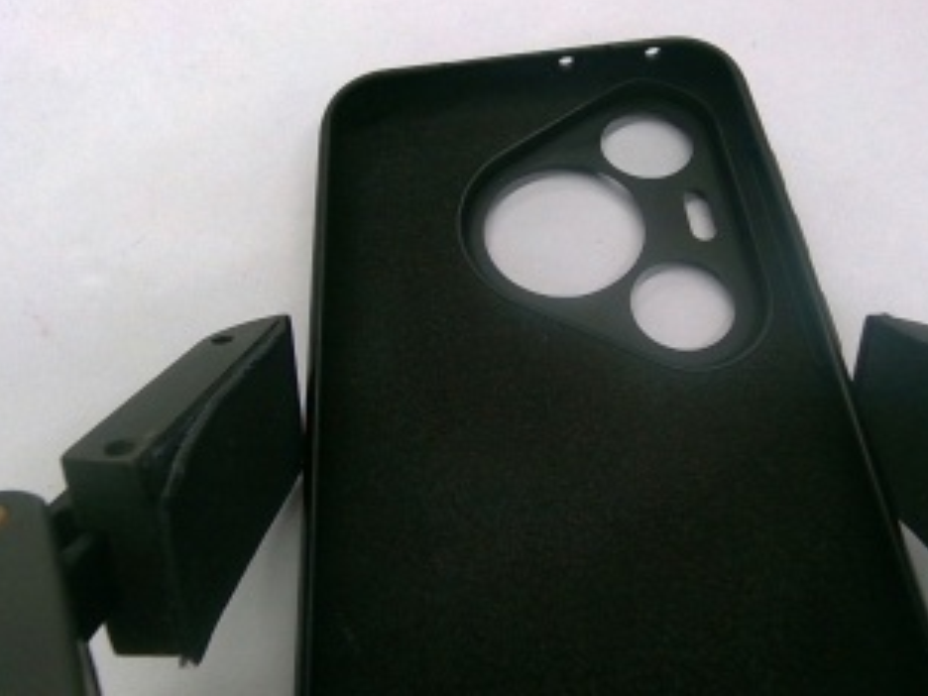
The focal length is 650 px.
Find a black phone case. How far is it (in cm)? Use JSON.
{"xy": [605, 524], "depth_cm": 8.4}
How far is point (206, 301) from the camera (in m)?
0.117
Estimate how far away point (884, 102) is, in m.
0.130
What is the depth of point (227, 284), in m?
0.118
